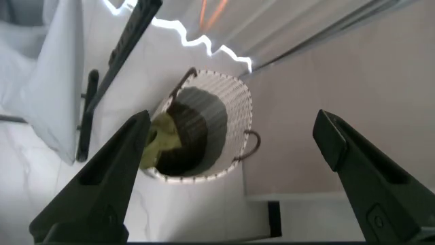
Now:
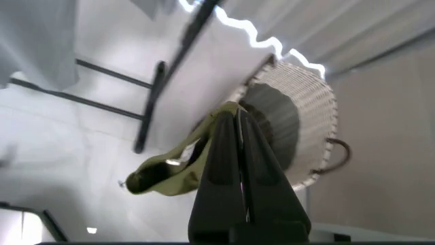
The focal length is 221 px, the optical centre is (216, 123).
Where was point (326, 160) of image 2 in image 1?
[243, 148]
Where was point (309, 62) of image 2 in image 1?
[238, 56]
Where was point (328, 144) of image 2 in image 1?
[245, 135]
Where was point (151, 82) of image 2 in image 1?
[85, 92]
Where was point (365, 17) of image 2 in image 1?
[275, 19]
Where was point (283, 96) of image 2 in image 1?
[211, 95]
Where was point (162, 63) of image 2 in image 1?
[96, 72]
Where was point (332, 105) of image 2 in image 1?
[249, 101]
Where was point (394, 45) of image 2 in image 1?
[301, 41]
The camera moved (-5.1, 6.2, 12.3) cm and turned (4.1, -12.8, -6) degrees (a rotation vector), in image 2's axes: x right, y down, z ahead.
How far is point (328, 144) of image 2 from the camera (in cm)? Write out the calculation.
Match in image 1: (245, 135)
Lens distortion: small
With the camera's turn undone = (245, 135) rotated by (-4.1, 12.8, 6) degrees = (296, 158)
Disparity in x = 296 - 328 = -32 px
Pixels from centre = 296 - 216 = 80 px
Depth = (focal length * move right - pixels from centre * move ahead) / disparity = (221 * (-5.1) - 80 * 12.3) / (-32) = (-1127.1 - 984) / (-32) = -2111.1 / (-32) = 66.0 cm
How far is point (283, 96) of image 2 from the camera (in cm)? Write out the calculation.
Match in image 1: (211, 95)
Lens distortion: small
With the camera's turn undone = (211, 95) rotated by (-4.1, 12.8, 6) degrees = (263, 113)
Disparity in x = 263 - 283 = -20 px
Pixels from centre = 263 - 216 = 47 px
Depth = (focal length * move right - pixels from centre * move ahead) / disparity = (221 * (-5.1) - 47 * 12.3) / (-20) = (-1127.1 - 578.1) / (-20) = -1705.2 / (-20) = 85.3 cm
